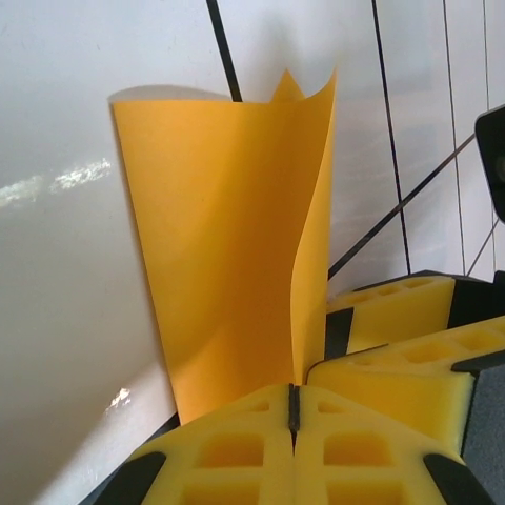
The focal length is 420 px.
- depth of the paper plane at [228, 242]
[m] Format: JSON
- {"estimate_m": 0.11}
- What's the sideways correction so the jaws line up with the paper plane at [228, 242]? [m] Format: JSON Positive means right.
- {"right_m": -0.02}
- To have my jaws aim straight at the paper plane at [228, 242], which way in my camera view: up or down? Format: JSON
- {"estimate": "up"}
